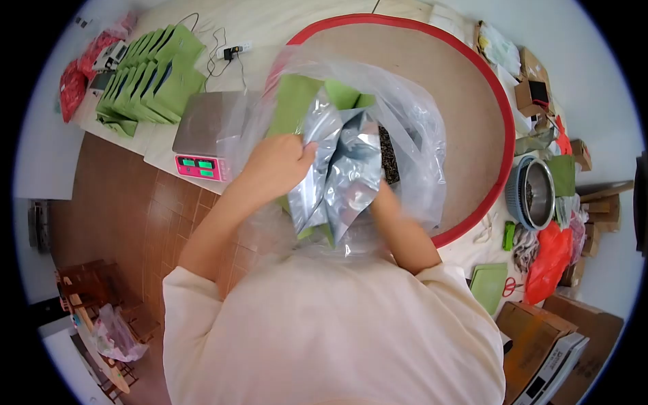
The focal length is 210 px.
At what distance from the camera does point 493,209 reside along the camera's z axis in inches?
24.93

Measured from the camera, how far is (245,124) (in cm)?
36.6

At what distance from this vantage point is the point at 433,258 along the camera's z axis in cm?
29.9

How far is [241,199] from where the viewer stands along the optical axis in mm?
223

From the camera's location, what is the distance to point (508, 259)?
62.2 cm

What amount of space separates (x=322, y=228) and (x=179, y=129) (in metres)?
0.629

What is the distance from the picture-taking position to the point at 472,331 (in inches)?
5.89

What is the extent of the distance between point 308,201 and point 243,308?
0.166 m

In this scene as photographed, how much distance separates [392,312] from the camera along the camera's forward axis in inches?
7.74

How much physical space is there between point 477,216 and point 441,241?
15.7cm

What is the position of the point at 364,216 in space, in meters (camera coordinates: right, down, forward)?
(0.076, 0.027, 0.387)

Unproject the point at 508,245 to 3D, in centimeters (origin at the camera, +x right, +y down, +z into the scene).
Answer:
(77.5, 18.2, 61.4)

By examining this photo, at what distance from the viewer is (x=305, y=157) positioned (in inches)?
10.04

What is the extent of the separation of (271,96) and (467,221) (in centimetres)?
66.2

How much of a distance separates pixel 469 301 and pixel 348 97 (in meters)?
0.294

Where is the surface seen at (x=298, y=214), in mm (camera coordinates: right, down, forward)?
(-34, 16, 279)

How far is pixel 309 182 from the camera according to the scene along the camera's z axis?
0.964ft
